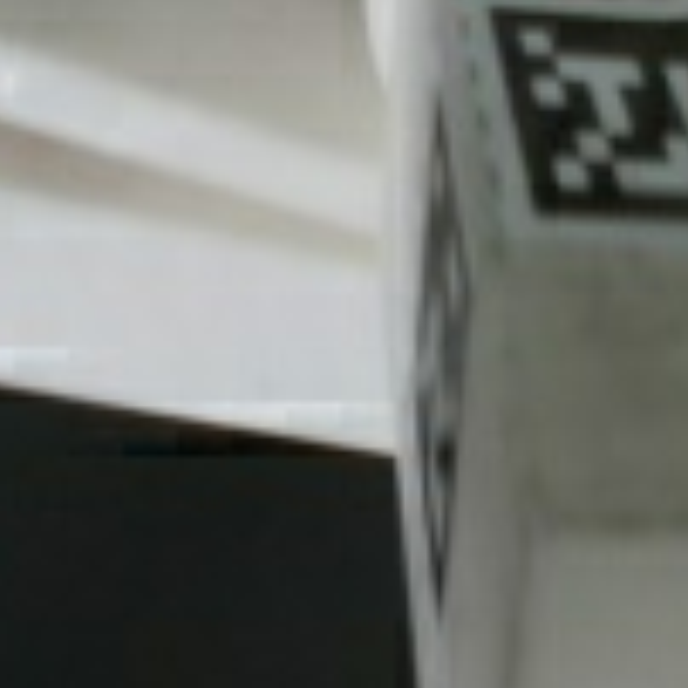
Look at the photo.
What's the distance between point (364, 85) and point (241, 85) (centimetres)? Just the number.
1.7
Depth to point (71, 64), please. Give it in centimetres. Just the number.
14.3
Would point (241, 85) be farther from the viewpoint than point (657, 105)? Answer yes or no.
Yes
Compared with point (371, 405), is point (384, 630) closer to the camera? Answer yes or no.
No
